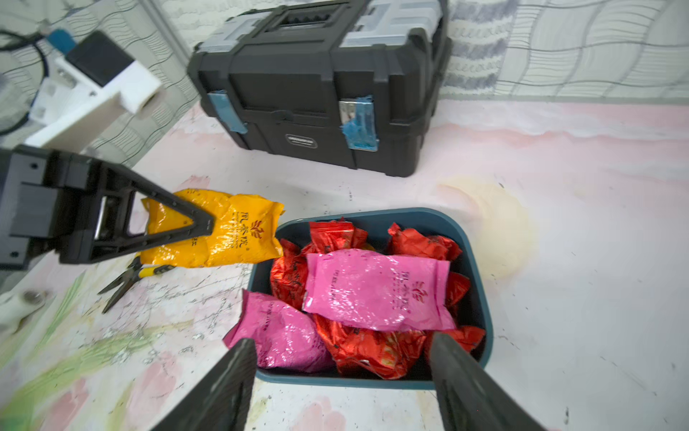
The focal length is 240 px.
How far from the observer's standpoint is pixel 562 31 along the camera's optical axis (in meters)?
0.371

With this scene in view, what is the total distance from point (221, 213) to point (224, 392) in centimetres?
16.9

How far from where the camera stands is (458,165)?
38.6 cm

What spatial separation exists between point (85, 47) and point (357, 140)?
0.267 m

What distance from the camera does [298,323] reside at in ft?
0.820

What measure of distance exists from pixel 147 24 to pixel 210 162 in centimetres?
41.0

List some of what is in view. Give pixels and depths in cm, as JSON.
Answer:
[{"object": "orange-yellow tea bag", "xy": [239, 227], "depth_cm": 21.8}, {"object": "storage box", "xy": [372, 382], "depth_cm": 20.2}]

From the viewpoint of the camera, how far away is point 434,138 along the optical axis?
0.429 meters

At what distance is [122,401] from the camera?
302 millimetres

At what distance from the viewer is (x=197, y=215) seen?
0.669 ft

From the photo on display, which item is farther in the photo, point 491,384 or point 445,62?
point 445,62

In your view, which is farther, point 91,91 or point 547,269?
point 547,269

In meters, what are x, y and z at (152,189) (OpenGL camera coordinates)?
(-0.142, 0.015, -0.182)

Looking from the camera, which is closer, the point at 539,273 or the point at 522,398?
the point at 522,398

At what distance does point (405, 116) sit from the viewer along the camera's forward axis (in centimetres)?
29.6

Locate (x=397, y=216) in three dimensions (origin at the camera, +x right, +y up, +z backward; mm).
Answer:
(67, -6, -289)

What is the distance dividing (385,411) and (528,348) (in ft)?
0.513

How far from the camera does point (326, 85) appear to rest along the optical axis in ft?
0.987
